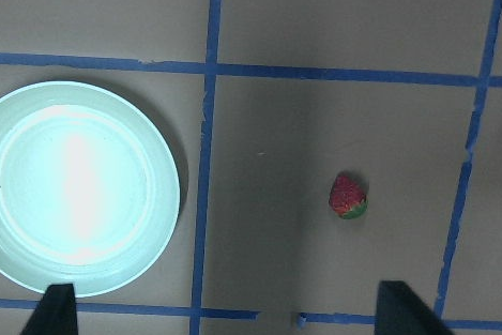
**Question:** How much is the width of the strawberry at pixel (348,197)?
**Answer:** I'd estimate 3.7 cm.

